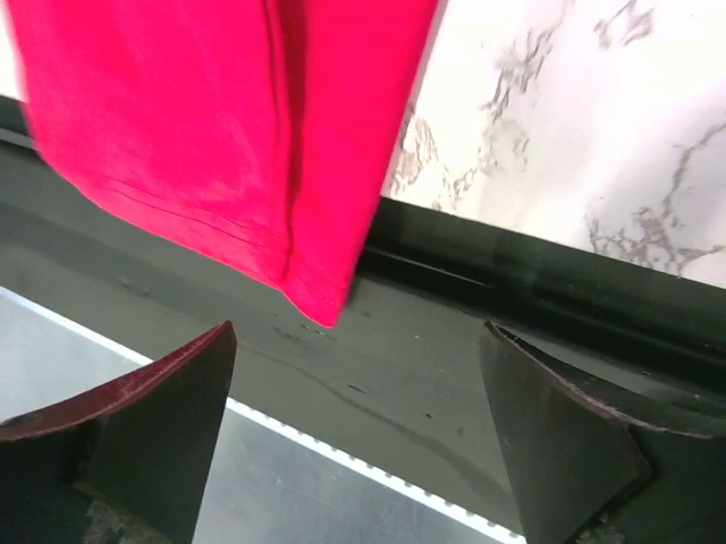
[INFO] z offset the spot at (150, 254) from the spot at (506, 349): 0.105 m
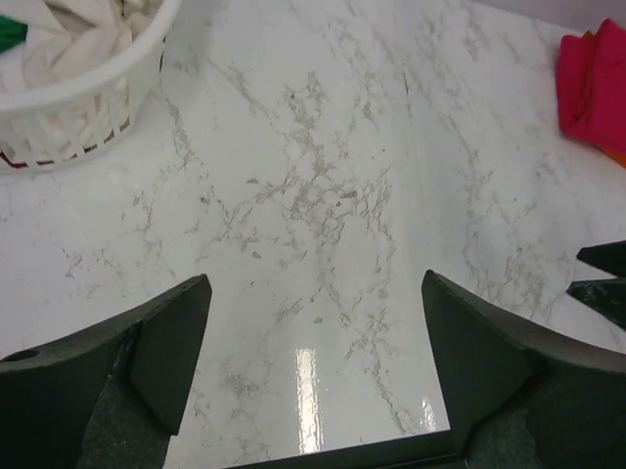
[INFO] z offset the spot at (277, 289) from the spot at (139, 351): 0.349 m
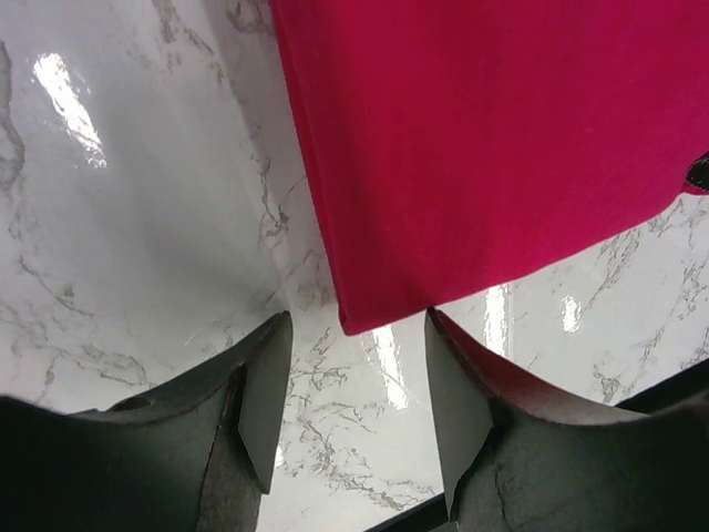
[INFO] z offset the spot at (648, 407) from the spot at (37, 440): 0.258 m
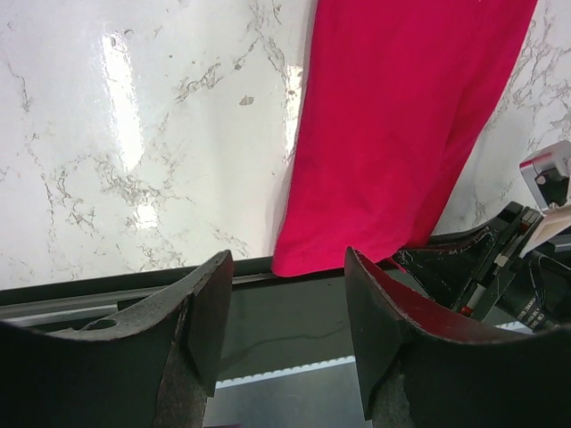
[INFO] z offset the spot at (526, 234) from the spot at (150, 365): 0.190 m
